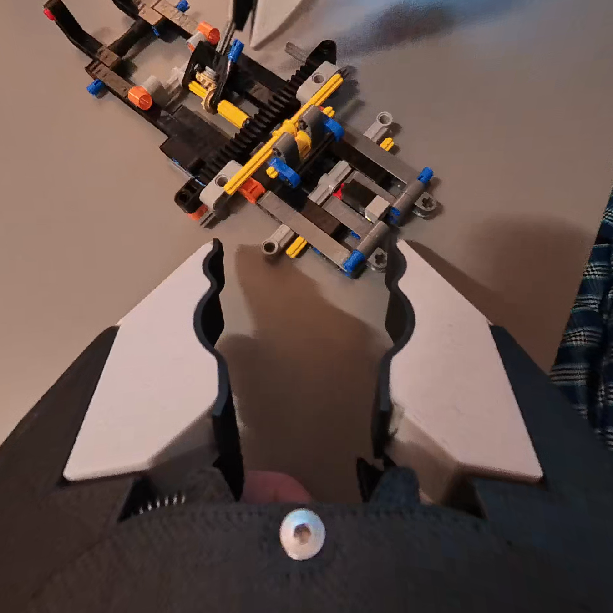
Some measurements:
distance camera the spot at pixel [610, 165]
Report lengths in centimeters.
16.9 cm
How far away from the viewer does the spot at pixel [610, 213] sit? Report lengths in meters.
0.221 m
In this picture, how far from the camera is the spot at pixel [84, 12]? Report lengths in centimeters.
19.5 cm
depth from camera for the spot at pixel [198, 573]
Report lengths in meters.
0.048 m
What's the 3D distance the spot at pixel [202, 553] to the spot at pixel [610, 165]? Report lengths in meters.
0.221 m
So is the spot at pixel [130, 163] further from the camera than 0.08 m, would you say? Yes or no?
Yes
